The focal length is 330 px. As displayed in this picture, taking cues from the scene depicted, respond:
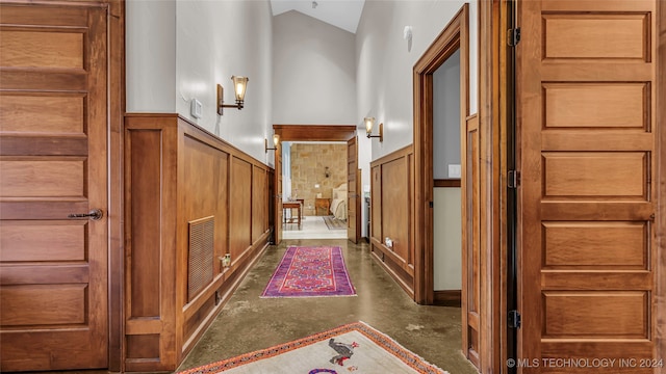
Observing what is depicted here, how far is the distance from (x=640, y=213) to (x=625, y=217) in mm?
72

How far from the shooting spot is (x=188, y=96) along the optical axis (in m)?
2.03

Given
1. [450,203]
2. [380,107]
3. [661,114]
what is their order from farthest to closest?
[380,107] → [450,203] → [661,114]

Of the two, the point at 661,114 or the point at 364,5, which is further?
the point at 364,5

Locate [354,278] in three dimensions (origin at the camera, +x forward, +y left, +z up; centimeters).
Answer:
(365, -24, -103)

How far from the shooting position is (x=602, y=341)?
5.38 ft

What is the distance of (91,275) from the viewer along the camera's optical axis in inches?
70.3

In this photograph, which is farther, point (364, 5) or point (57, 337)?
point (364, 5)

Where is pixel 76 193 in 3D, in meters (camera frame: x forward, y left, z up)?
(1.79, 1.41, -0.04)

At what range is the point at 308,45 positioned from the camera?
21.4 feet

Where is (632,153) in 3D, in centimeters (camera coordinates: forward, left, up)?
(165, -152, 17)

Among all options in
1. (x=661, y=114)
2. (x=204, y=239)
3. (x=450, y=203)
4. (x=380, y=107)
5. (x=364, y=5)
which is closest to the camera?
(x=661, y=114)

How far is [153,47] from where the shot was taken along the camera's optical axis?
1802 millimetres

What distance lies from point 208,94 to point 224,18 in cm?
92

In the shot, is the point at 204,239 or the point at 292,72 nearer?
the point at 204,239

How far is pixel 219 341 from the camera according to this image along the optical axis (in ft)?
7.07

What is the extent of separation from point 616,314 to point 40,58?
10.9ft

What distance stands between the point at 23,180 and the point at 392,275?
10.5 ft

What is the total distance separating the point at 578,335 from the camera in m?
1.65

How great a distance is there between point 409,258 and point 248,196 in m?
2.02

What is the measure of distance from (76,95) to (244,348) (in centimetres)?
177

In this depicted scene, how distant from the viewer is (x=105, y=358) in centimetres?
179

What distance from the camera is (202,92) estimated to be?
2.29m
